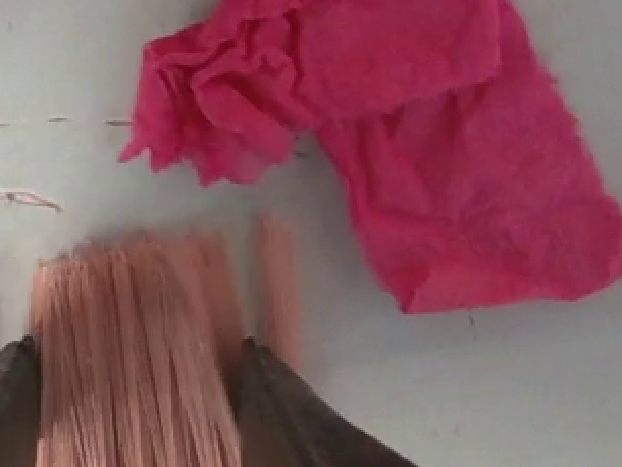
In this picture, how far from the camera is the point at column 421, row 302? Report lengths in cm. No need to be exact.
14
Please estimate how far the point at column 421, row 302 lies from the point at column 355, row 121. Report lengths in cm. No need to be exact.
3
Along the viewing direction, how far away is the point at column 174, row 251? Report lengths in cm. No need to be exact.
14
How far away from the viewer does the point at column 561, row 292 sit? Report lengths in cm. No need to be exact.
15
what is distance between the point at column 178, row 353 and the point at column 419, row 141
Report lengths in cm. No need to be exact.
5
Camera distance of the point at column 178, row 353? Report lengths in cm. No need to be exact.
15
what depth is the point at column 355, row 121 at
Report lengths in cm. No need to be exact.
13
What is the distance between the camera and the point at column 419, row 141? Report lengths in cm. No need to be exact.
14
